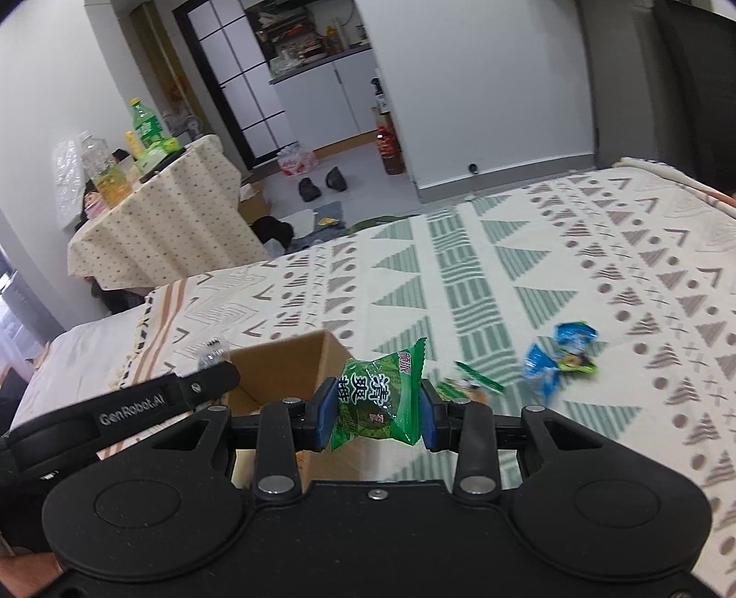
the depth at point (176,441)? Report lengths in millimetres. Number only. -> 73
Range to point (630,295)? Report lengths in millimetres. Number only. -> 328
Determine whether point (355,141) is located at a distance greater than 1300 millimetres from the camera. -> Yes
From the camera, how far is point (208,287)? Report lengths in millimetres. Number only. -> 668
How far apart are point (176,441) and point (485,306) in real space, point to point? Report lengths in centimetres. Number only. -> 37.9
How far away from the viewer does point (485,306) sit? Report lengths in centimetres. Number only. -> 40.4
